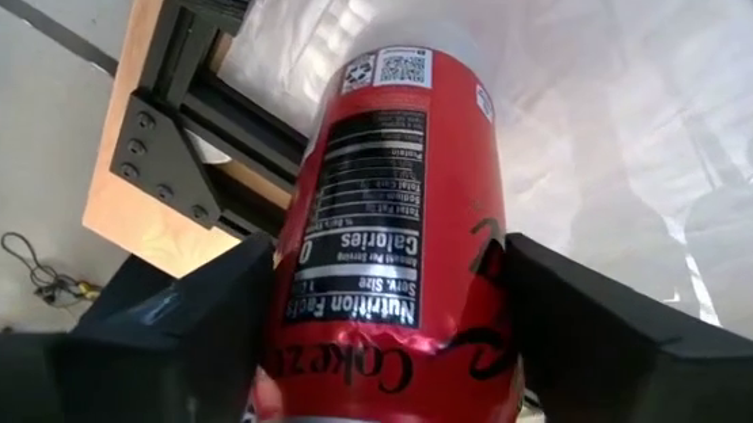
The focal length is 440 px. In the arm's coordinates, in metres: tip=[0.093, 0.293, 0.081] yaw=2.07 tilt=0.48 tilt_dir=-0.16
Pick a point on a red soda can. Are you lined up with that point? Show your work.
Red soda can: pixel (399, 218)
Going straight down, the gripper lands at: (436, 92)
Gap right in the picture ≈ 0.003 m
Gap up in the picture ≈ 0.019 m, ignoring height (the point only appears below the landing spot because of the viewpoint)
Picture right, in the arm's axes = (cos(yaw), sin(yaw)) = (cos(2.07), sin(2.07)) = (-0.479, 0.878)
Picture up, in the arm's axes = (-sin(yaw), cos(yaw)) = (-0.878, -0.479)
Move = gap right × picture right + gap up × picture up = 0.003 × (-0.479, 0.878) + 0.019 × (-0.878, -0.479) = (-0.018, -0.006) m
Goal = tip + move = (0.093, 0.293) + (-0.018, -0.006) = (0.075, 0.287) m
Distance to move = √((-0.018)² + (-0.006)²) = 0.019 m
Lined up (within 0.02 m)? 0.019 < 0.02, so yes
